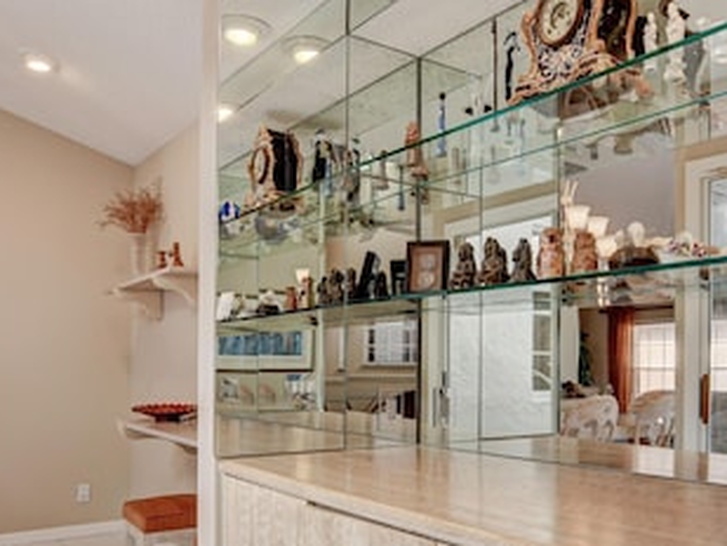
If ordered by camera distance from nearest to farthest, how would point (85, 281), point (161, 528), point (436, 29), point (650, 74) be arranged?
point (650, 74), point (436, 29), point (161, 528), point (85, 281)

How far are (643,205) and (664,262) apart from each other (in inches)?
7.3

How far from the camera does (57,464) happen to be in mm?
5040

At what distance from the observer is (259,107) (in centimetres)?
252

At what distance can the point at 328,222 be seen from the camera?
98.1 inches

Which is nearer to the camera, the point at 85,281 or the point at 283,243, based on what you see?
the point at 283,243

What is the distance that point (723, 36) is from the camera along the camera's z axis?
143 centimetres

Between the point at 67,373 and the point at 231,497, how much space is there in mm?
3518

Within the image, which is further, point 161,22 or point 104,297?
point 104,297

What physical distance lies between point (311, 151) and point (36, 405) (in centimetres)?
341

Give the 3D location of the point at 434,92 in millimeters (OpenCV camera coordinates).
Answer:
(228, -554, 2373)

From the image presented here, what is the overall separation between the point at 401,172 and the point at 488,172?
33 centimetres

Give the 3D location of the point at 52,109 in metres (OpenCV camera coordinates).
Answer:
(-1.89, -0.98, 4.88)

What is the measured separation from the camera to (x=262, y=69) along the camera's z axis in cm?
251

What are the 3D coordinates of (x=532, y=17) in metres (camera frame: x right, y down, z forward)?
(0.41, -0.61, 1.82)

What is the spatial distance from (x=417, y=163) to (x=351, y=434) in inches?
34.6

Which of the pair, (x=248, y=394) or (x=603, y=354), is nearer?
(x=603, y=354)

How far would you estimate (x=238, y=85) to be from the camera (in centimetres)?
243

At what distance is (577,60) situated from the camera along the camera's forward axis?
1.67 metres

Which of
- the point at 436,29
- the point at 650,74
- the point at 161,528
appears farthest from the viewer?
the point at 161,528

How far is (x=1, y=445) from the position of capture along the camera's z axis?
489 cm

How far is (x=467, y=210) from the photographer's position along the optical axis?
220 cm

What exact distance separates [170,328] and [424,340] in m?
2.81
